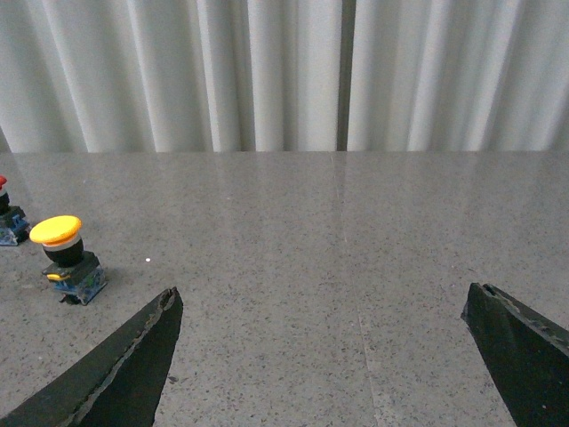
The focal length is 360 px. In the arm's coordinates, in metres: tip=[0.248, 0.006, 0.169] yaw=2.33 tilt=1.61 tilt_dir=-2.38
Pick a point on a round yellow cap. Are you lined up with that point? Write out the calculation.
Round yellow cap: at (56, 230)
Where the gripper would land, going straight down: below the image
Gap right in the image: about -0.203 m
Gap up in the image: about 0.178 m
Image right, in the arm's axes = (cos(yaw), sin(yaw)) = (cos(2.33), sin(2.33)) = (-0.688, 0.725)
Image up, in the arm's axes = (-sin(yaw), cos(yaw)) = (-0.725, -0.688)
Move = gap right * image right + gap up * image up = -0.203 * (-0.688, 0.725) + 0.178 * (-0.725, -0.688) = (0.011, -0.270) m
Target = tip + move = (0.248, 0.006) + (0.011, -0.270) = (0.259, -0.264) m
Distance to move = sqrt(0.011^2 + (-0.270)^2) = 0.270 m
Lined up (within 0.02 m)? 0.270 >= 0.02, so no
